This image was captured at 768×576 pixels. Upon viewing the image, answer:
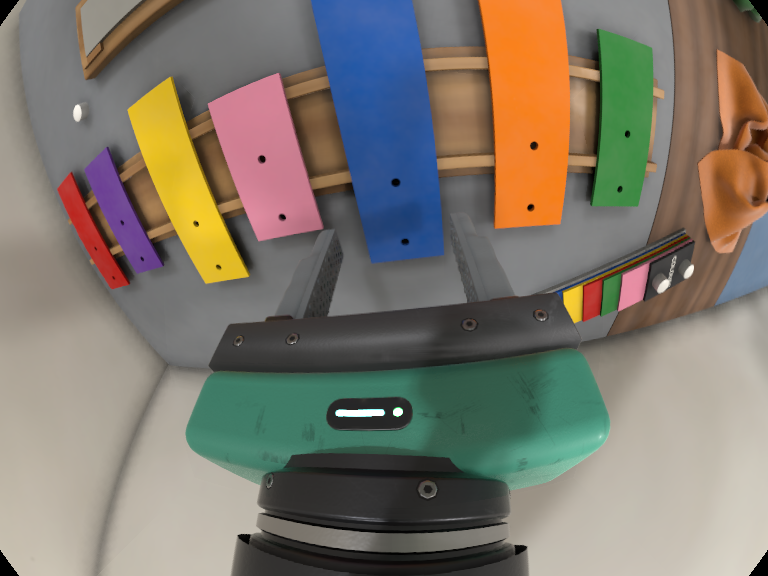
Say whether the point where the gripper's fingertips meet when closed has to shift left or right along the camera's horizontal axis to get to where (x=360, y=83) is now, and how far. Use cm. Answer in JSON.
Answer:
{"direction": "left", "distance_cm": 1.9}

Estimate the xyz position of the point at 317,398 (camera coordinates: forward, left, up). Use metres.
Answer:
(0.061, 0.016, -0.026)

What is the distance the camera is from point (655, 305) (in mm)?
247

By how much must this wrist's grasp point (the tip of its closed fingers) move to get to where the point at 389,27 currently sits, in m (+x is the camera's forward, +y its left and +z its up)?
(-0.055, 0.003, 0.112)

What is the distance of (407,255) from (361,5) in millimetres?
172

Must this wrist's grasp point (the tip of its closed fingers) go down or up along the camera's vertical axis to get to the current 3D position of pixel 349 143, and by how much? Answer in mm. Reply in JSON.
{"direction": "up", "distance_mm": 56}

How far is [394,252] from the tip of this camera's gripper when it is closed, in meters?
0.04

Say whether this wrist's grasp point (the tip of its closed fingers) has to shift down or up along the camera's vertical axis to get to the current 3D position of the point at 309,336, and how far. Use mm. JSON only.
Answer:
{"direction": "down", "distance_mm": 45}

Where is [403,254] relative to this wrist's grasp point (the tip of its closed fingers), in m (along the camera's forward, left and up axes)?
(0.043, -0.008, -0.007)

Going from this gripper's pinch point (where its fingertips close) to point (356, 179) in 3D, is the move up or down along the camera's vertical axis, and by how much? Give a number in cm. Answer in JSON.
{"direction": "up", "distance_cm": 3.8}

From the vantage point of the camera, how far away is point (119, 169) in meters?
0.16

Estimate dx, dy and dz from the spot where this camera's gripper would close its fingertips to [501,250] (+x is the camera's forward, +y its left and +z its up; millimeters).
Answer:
(53, -90, 0)

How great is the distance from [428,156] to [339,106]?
6.2cm

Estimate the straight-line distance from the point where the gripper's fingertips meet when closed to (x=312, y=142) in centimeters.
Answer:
8.3

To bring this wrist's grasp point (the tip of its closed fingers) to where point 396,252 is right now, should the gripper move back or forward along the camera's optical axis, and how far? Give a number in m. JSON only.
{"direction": "forward", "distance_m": 0.042}

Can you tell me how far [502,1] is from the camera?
0.288 ft

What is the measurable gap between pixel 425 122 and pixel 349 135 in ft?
0.15

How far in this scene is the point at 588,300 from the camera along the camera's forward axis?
8.94 inches

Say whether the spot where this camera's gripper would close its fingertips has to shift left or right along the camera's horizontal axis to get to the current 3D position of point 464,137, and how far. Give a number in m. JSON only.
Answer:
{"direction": "right", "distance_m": 0.046}

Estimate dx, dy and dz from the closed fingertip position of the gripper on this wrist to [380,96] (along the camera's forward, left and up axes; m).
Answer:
(-0.027, 0.008, 0.078)
